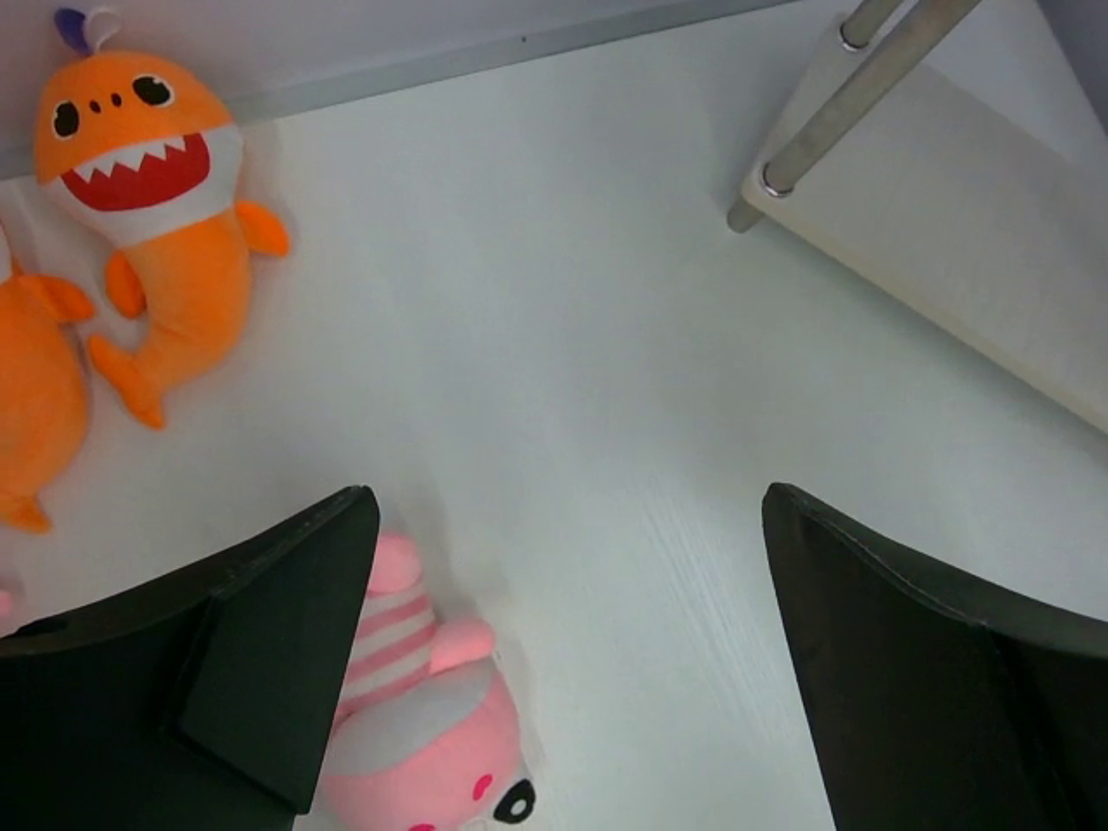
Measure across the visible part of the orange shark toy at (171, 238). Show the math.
Actual span ≈ 19.3 cm
Edges: (116, 52), (210, 368)
Span in pixels = √((210 - 116)² + (368 - 52)²) = 330 px
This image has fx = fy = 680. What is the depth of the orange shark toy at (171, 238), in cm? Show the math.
Distance from the camera = focal length × actual span / span in pixels = 680 × 19.3 / 330 = 39.8 cm
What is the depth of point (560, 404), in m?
0.506
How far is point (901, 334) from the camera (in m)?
0.579
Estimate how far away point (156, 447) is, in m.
0.445
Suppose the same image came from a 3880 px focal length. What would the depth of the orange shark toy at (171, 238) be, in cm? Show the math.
Distance from the camera = focal length × actual span / span in pixels = 3880 × 19.3 / 330 = 226.9 cm
